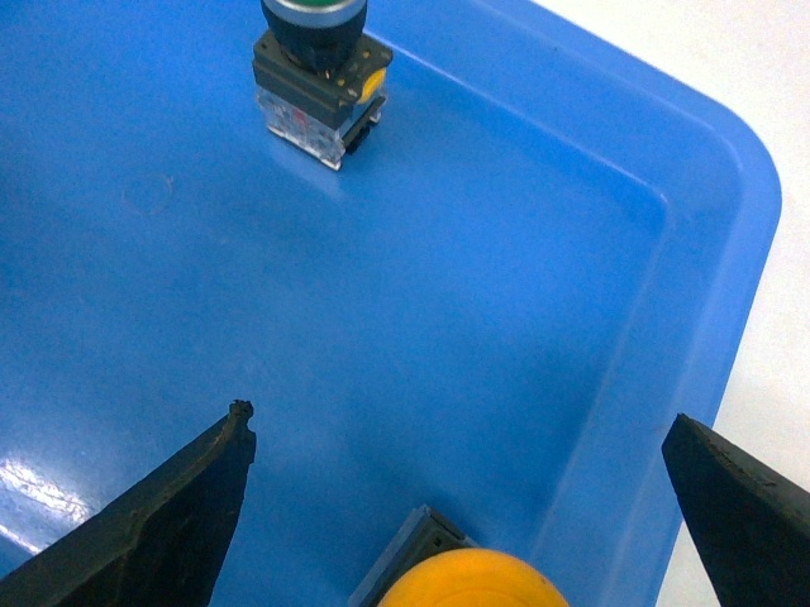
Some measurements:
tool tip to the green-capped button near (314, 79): 11 cm
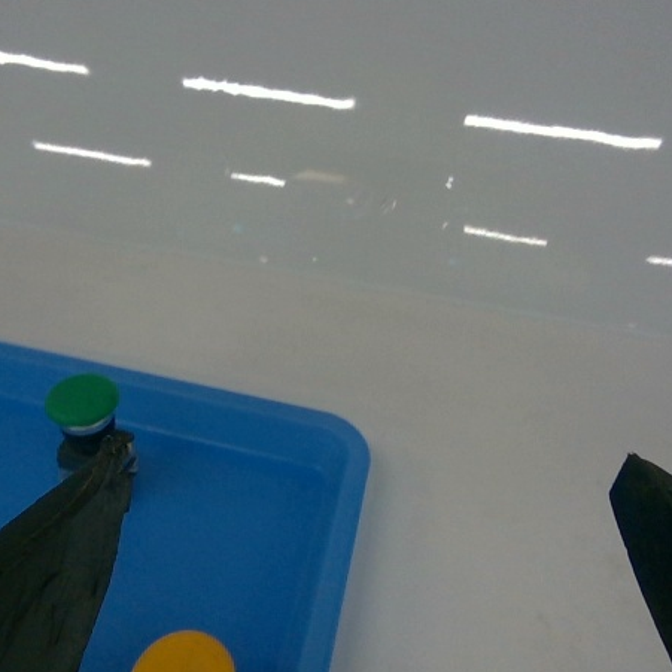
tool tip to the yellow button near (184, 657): 17 cm
